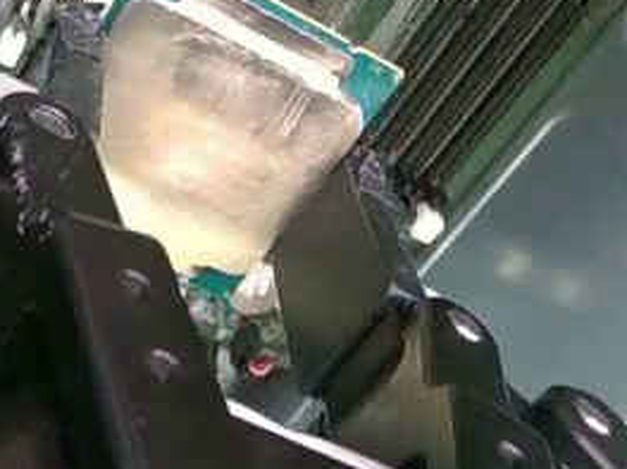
**Nearer to camera: the point at <196, 417>, or the cpu at pixel <210, 110>?**
point at <196, 417>

**Work out whether the point at <15, 120> or the point at <413, 101> is the more distant one.**
point at <413, 101>

**Camera-to-point at <270, 351> range? Use centimetres.**
33.5

**hey which is further back, the point at <447, 91> or the point at <246, 322>**
point at <246, 322>

**Are the camera and the point at <244, 270> more than 38 cm apart? Reply YES or NO.**
NO

**distance the point at <413, 101> and the cpu at pixel <210, 110>
Use centimetres.**
15.0

**Between the point at <15, 120> and the point at <196, 417>, what's the distance? Use centimetres.**
4.8

